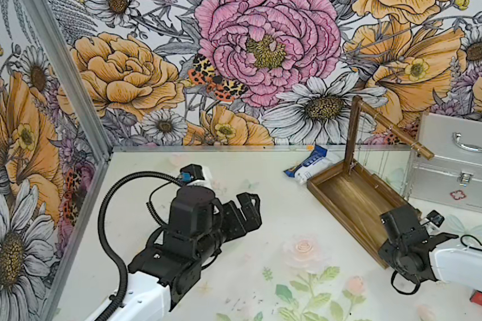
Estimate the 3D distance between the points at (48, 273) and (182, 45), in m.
0.622
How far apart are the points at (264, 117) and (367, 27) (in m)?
0.367
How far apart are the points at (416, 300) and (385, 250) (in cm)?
14.2
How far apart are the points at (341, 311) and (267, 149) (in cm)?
53.6
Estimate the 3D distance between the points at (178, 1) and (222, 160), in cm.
45.0
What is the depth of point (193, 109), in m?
1.180
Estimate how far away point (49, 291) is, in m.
1.009
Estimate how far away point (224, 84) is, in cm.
111.3
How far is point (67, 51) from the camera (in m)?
1.032
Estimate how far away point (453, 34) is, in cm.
101.0
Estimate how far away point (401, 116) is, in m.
1.207
